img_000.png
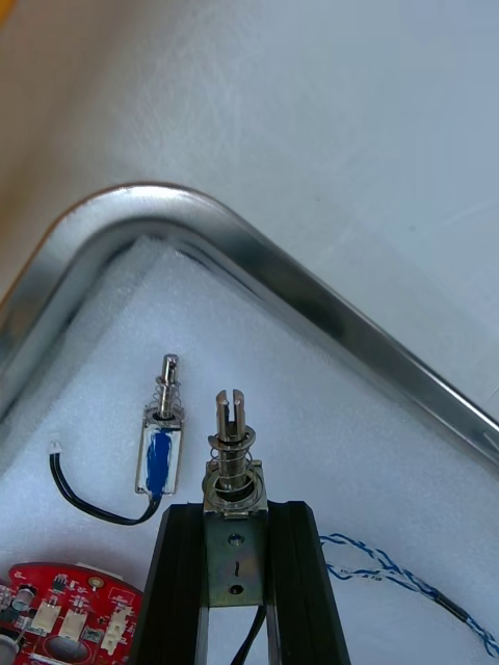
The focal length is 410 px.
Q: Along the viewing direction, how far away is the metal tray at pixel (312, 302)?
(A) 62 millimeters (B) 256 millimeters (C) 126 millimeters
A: C
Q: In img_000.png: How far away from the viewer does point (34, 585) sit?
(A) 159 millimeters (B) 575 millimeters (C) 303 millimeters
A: A
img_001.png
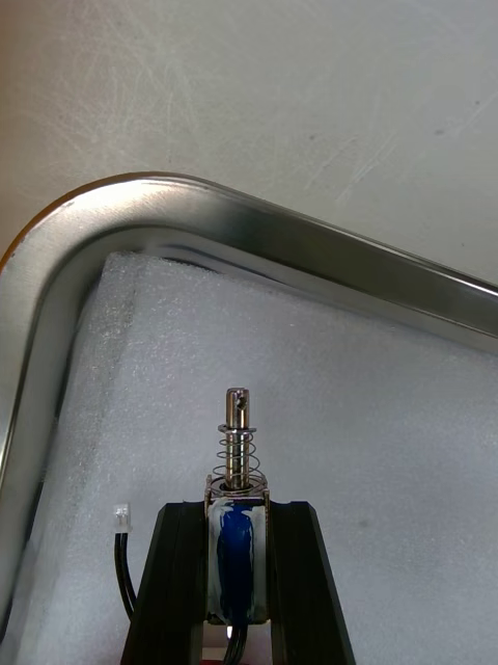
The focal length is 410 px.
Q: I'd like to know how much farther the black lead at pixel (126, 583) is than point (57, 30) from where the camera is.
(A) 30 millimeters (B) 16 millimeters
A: A
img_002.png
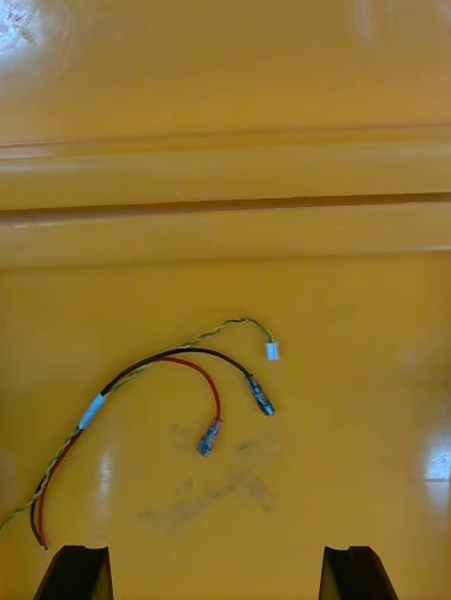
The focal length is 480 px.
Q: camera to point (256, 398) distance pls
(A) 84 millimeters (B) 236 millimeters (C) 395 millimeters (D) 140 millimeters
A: B
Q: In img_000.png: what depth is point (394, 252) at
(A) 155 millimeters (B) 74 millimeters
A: A
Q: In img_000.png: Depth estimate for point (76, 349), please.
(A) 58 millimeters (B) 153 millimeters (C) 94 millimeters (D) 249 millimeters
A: B
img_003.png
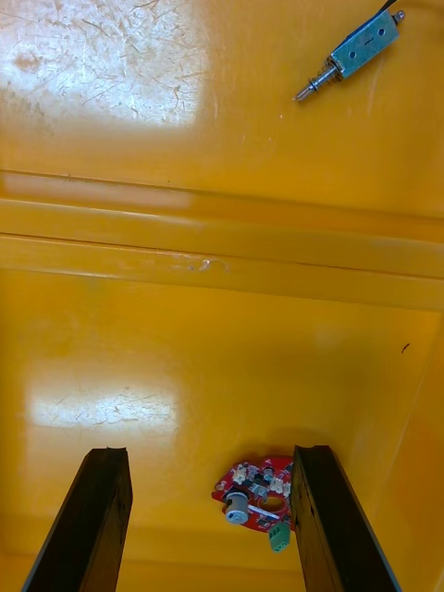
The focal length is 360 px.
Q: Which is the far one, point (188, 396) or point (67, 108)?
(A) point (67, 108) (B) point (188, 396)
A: B
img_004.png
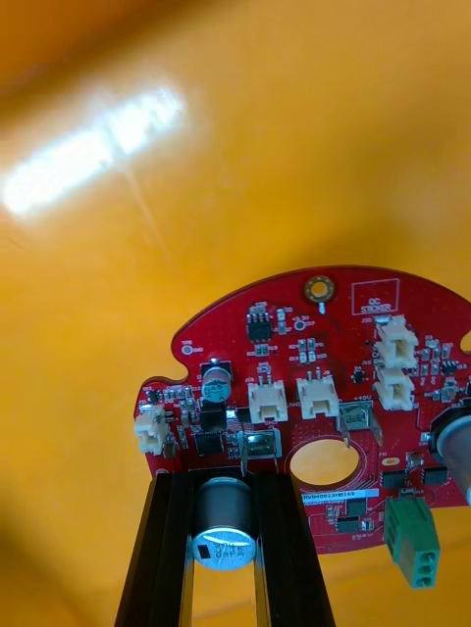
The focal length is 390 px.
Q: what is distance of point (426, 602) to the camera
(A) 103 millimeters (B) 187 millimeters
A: B
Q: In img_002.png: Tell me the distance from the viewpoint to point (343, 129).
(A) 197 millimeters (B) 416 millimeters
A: A
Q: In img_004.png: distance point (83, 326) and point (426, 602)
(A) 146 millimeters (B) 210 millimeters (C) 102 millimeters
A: B
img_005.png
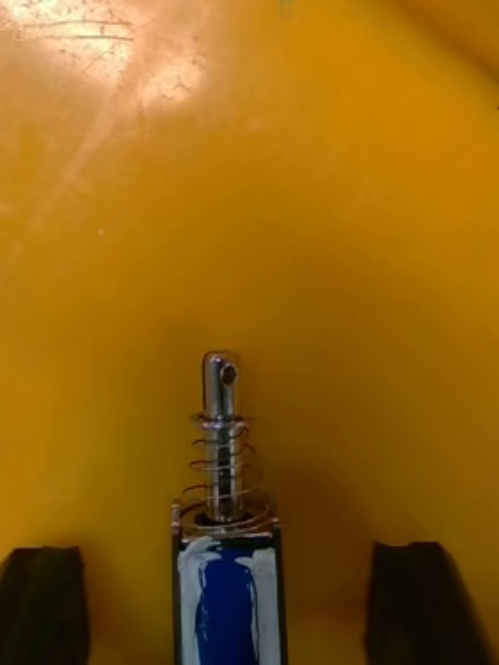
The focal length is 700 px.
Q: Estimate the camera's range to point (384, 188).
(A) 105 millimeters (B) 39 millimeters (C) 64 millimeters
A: A
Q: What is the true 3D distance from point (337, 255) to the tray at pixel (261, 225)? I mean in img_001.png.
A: 19 millimeters
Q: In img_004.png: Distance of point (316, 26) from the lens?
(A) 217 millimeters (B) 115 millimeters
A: B
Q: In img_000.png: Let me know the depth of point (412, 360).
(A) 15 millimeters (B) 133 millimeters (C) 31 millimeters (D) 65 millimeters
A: B
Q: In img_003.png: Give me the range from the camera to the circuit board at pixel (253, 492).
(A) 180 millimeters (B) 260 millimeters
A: B
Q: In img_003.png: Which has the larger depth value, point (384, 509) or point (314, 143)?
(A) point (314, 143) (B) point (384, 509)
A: B
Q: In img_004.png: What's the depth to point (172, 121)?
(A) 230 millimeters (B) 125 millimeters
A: B
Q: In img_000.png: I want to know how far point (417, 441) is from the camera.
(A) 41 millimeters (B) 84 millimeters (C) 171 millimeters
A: C
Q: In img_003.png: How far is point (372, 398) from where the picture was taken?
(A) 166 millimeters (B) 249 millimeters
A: B
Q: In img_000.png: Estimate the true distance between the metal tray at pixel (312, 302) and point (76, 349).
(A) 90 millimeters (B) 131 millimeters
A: A
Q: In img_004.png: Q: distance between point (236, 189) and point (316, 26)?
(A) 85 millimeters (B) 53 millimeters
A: B
